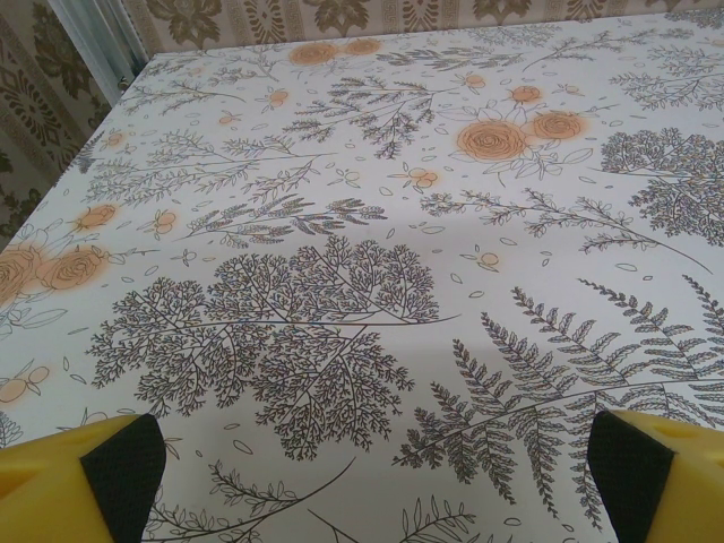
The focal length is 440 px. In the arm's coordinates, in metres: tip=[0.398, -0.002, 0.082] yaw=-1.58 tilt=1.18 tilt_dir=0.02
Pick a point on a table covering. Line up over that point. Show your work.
Table covering: at (376, 266)
Spot straight below the gripper: (393, 512)
Error right in the picture ~ -0.003 m
Error up in the picture ~ 0.105 m
Picture right, in the arm's axes = (cos(yaw), sin(yaw)) = (cos(-1.58), sin(-1.58)) = (-0.009, -1.000)
Picture up, in the arm's axes = (-sin(yaw), cos(yaw)) = (1.000, -0.009)
Move = error right * picture right + error up * picture up = -0.003 * (-0.009, -1.000) + 0.105 * (1.000, -0.009) = (0.105, 0.002) m
New position = tip + move = (0.398, -0.002) + (0.105, 0.002) = (0.503, 0.000) m
Distance to move = sqrt(0.105**2 + 0.002**2) = 0.105 m
Lined up before moving (within 0.02 m)? 0.105 >= 0.02, so no
